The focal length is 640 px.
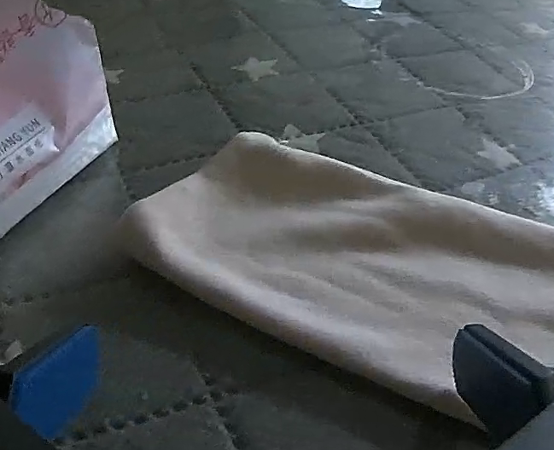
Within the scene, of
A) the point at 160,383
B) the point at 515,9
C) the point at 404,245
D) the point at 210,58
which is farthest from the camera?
the point at 515,9

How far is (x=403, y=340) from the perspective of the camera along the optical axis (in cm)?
17.5

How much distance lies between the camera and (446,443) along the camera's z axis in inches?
6.04

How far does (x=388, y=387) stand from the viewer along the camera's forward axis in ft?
0.55

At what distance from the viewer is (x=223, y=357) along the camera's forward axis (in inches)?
6.77

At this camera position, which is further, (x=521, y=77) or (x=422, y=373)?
(x=521, y=77)

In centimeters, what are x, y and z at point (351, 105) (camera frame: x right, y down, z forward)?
(3.4, -5.5, 28.8)

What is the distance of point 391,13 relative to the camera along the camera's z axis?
0.39 metres

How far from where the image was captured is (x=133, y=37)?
0.33 metres

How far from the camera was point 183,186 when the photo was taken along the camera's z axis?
210mm

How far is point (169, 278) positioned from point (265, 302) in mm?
29

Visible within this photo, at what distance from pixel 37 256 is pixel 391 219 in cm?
11.8

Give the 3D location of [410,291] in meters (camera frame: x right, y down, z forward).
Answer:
(0.041, 0.021, 0.191)

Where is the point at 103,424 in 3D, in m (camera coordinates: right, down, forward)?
(-0.044, 0.051, 0.151)

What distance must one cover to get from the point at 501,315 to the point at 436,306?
21 millimetres

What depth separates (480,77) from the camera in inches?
12.78

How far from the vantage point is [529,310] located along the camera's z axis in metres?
0.19

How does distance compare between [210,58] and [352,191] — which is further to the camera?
[210,58]

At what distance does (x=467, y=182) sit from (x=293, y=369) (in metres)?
0.12

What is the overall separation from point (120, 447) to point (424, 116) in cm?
20.3

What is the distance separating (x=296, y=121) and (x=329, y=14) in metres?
0.13

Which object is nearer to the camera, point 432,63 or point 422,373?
point 422,373

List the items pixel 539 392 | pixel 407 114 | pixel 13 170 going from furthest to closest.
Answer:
pixel 407 114
pixel 13 170
pixel 539 392
